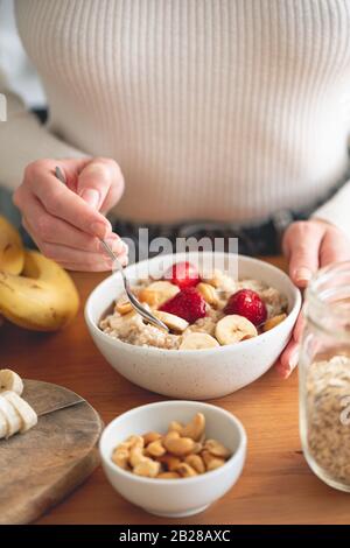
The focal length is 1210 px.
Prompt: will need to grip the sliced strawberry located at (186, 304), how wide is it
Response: 3.3 centimeters

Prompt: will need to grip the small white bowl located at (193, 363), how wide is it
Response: 13.7 centimeters

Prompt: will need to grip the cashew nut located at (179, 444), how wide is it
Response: 1.2 centimeters

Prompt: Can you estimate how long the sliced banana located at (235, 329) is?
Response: 3.0 centimeters

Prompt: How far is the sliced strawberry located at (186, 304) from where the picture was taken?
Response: 90.8 centimeters

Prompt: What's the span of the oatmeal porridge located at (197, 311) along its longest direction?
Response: 14.2 centimeters

